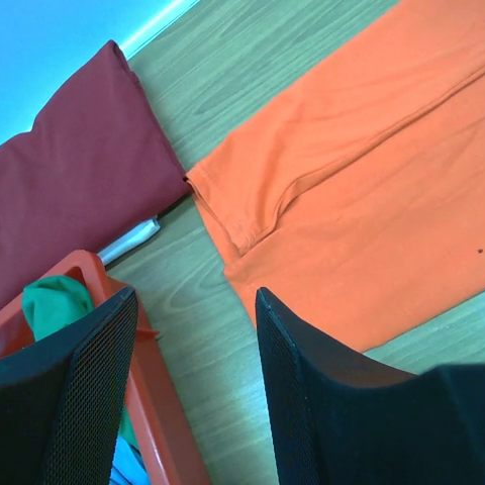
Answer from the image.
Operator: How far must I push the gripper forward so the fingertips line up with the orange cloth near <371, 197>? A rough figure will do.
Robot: Estimated 5 inches.
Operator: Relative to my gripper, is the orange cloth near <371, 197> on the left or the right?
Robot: Right, judging by the image.
